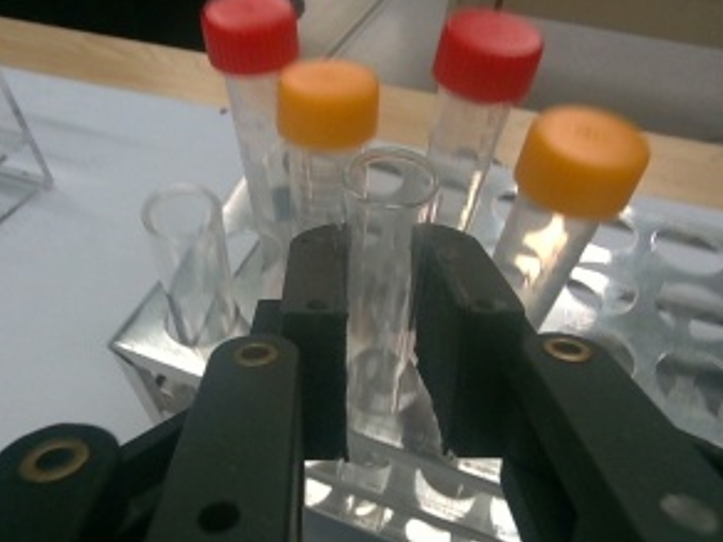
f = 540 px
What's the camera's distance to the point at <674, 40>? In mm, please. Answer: Around 1250 mm.
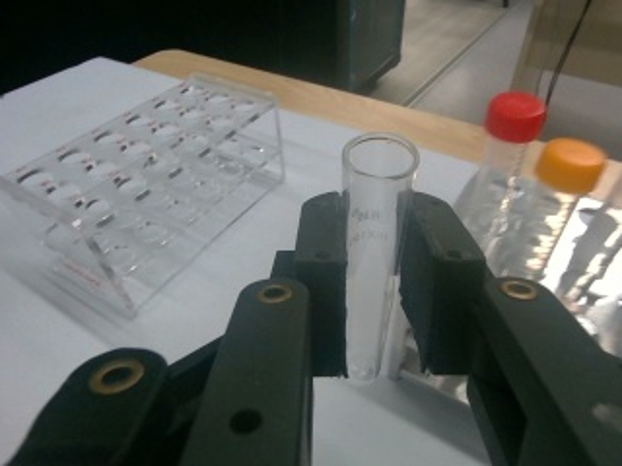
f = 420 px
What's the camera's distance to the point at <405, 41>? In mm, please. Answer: Around 2396 mm.
